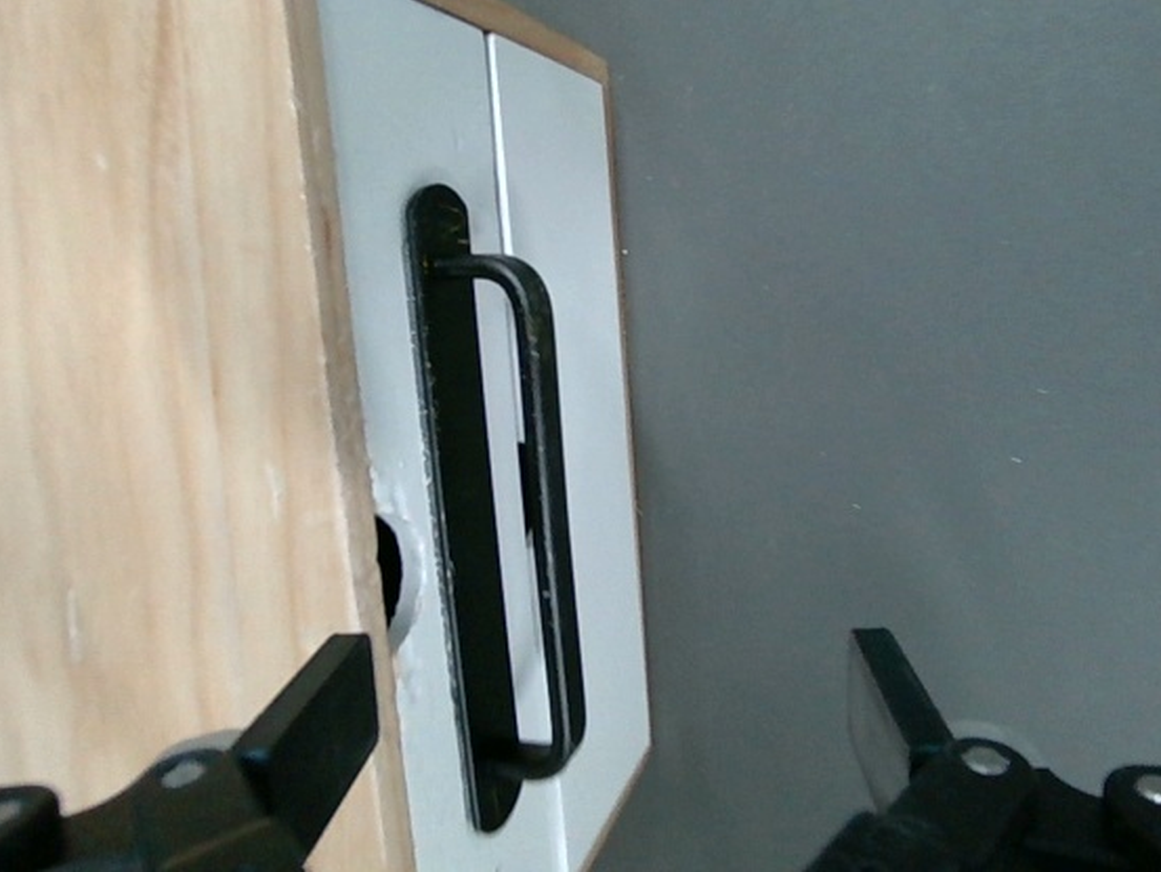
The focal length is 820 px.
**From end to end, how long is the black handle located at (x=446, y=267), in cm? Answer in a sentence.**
Measured along its longest side, the black handle located at (x=446, y=267) is about 16.8 centimeters.

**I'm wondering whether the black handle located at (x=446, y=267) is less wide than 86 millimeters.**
yes

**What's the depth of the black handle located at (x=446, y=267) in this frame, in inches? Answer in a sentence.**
The black handle located at (x=446, y=267) has a depth from the camera of 9.2 inches.

